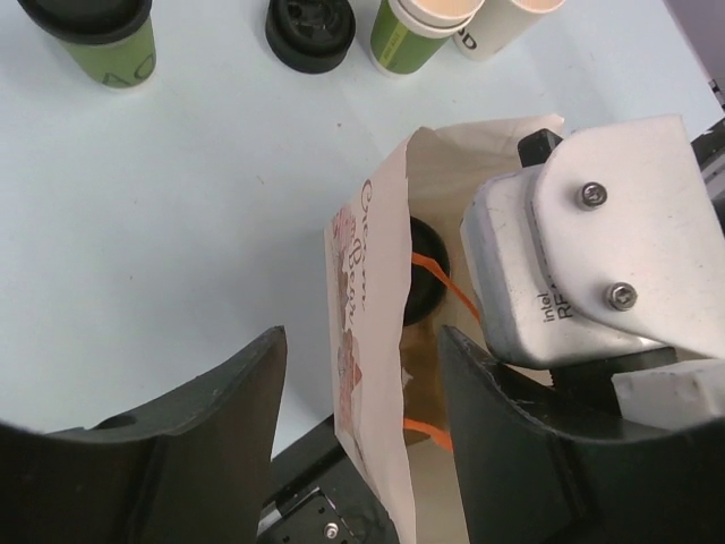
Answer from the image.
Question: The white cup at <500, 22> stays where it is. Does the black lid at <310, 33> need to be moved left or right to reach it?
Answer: Right.

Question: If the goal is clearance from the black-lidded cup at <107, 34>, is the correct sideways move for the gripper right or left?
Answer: Right.

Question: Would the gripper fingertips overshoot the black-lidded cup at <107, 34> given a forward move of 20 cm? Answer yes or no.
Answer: No.

